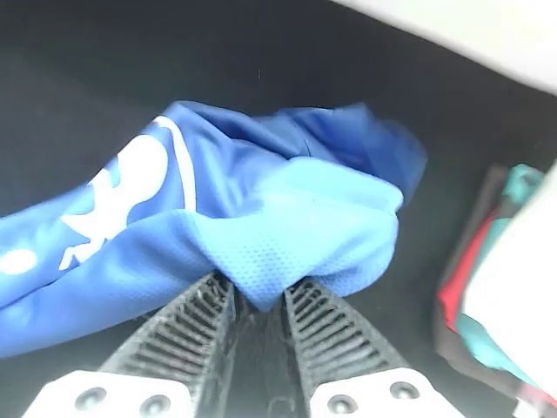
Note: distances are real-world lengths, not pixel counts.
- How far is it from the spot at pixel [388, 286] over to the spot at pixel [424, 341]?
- The spot at pixel [388, 286] and the spot at pixel [424, 341] sit about 4.7 cm from each other.
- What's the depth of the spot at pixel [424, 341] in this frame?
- The spot at pixel [424, 341] appears at a camera distance of 29.9 cm.
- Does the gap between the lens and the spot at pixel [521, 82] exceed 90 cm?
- No.
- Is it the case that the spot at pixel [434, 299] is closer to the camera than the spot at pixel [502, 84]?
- Yes.
